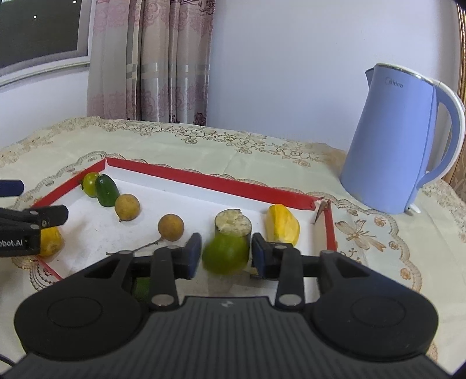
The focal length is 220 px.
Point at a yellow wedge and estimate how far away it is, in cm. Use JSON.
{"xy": [282, 224], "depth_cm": 21.0}
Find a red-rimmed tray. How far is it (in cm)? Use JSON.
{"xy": [204, 179], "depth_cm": 27.1}
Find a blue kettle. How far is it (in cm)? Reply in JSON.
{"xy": [399, 146], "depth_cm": 24.8}
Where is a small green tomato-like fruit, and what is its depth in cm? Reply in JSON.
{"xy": [90, 184], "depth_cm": 24.7}
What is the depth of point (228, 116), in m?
1.26
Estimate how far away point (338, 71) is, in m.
0.83
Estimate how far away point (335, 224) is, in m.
0.26
